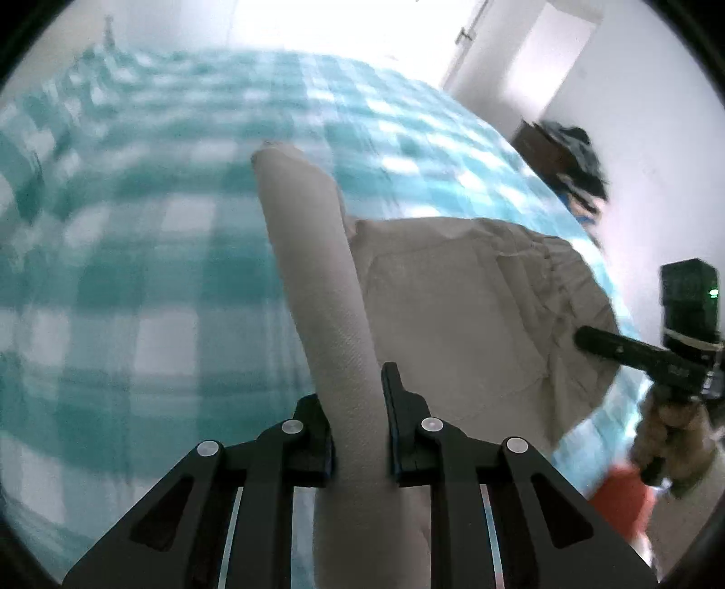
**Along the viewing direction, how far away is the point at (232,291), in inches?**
10.5 inches

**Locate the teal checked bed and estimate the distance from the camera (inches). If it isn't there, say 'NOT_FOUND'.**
(136,272), 9.3 inches

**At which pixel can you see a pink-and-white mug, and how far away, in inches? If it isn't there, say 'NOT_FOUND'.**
NOT_FOUND

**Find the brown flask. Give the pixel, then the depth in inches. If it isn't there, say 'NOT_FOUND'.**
NOT_FOUND

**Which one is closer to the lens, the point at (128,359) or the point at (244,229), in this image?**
the point at (128,359)

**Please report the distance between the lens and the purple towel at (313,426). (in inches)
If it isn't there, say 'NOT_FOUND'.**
NOT_FOUND

